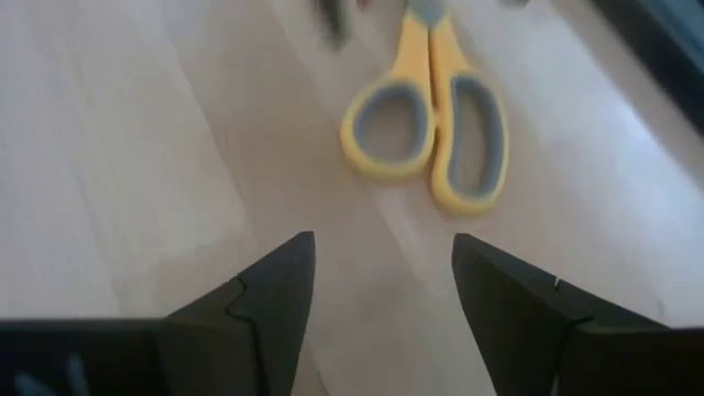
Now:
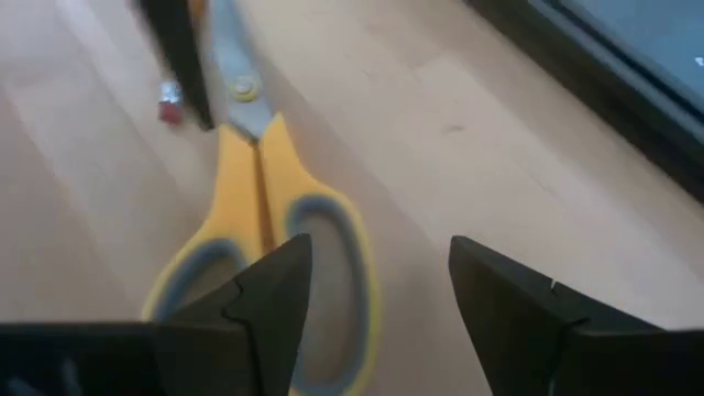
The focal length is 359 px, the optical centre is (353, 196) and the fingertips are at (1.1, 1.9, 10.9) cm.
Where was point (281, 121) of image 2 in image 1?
[449, 20]
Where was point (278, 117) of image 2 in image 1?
[447, 17]
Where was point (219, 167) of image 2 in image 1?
[402, 35]
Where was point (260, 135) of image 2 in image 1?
[433, 25]
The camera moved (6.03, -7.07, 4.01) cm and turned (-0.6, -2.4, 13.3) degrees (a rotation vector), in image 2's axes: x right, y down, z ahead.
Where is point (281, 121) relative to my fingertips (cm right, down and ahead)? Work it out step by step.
Match in image 1: (449, 20)
Lens distortion: small
Corrected for the turn = (449, 20) rotated by (0.6, 2.4, -13.3) degrees = (421, -6)
Shift in x = 421 − 281 = 140 px
Pixels from centre = 421 − 353 = 68 px
Depth = (focal length × move right − pixels from centre × move ahead) ÷ shift = (359 × 6.03 − 68 × 4.01) ÷ 140 = (2164.77 − 272.68) ÷ 140 = 1892.09 ÷ 140 = 13.5 cm
Right of the camera = (x − centre x) × depth ÷ focal length = (281 − 353) × 13.5 ÷ 359 = -2.7 cm
Down from the camera = (y − centre y) × depth ÷ focal length = (121 − 196) × 13.5 ÷ 359 = -2.8 cm
From the fingertips = (right, down, depth) − fingertips = (-2.7, -2.8, 13.5) − (1.1, 1.9, 10.9) = (-3.8, -4.7, 2.6) cm
Between the fingers? no
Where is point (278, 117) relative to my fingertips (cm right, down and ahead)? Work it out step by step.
Match in image 1: (447, 17)
Lens distortion: small
Corrected for the turn = (447, 17) rotated by (0.6, 2.4, -13.3) degrees = (419, -8)
Shift in x = 419 − 278 = 141 px
Pixels from centre = 419 − 353 = 66 px
Depth = (focal length × move right − pixels from centre × move ahead) ÷ shift = (359 × 6.03 − 66 × 4.01) ÷ 141 = (2164.77 − 264.66) ÷ 141 = 1900.11 ÷ 141 = 13.5 cm
Right of the camera = (x − centre x) × depth ÷ focal length = (278 − 353) × 13.5 ÷ 359 = -2.8 cm
Down from the camera = (y − centre y) × depth ÷ focal length = (117 − 196) × 13.5 ÷ 359 = -3.0 cm
From the fingertips = (right, down, depth) − fingertips = (-2.8, -3.0, 13.5) − (1.1, 1.9, 10.9) = (-3.9, -4.9, 2.6) cm
Between the fingers? no
